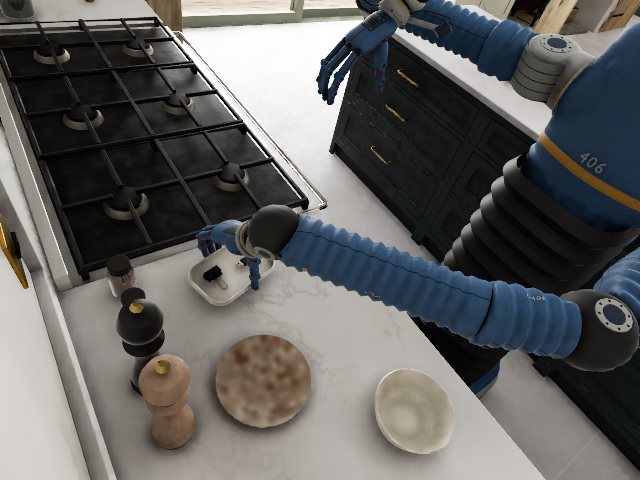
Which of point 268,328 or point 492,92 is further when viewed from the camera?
point 492,92

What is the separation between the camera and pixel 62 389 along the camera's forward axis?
0.567 meters

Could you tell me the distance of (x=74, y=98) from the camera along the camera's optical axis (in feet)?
3.703

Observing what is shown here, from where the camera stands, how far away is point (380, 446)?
711 mm

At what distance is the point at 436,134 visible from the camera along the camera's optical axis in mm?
2049

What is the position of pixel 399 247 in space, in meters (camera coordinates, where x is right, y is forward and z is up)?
(0.454, 2.358, -0.043)

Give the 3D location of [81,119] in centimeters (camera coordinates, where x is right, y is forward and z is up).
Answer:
(-63.5, 109.9, 32.1)

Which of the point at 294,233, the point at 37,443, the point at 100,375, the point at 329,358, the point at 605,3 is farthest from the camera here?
the point at 605,3

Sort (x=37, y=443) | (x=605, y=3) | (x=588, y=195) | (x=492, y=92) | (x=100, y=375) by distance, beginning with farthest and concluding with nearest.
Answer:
(x=605, y=3) → (x=492, y=92) → (x=588, y=195) → (x=100, y=375) → (x=37, y=443)

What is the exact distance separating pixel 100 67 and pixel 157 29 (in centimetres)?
36.1

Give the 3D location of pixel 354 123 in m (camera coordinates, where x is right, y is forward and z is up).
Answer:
(0.213, 2.546, 0.718)

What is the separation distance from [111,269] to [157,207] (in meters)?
0.273

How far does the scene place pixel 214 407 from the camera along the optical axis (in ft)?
2.294

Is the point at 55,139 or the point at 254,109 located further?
the point at 254,109

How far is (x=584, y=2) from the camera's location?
6208 mm

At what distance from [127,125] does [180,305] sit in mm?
625

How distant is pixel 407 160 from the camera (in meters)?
2.263

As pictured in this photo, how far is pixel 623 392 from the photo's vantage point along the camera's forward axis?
168.6cm

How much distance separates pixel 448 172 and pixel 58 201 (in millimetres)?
1699

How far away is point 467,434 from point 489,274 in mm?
502

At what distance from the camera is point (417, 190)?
228.4 cm

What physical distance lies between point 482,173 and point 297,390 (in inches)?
60.31

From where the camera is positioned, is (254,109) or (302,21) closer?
(254,109)
